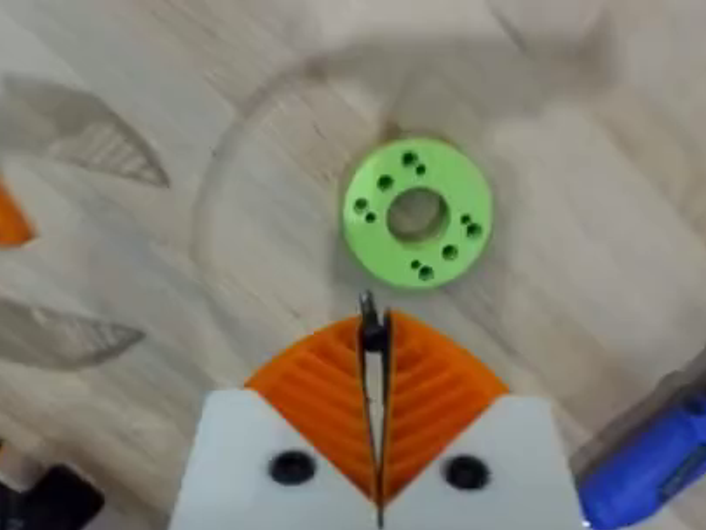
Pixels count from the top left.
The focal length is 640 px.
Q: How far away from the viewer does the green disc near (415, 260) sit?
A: Somewhere near 0.391 m.
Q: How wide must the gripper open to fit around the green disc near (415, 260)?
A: I'd say 0.089 m.
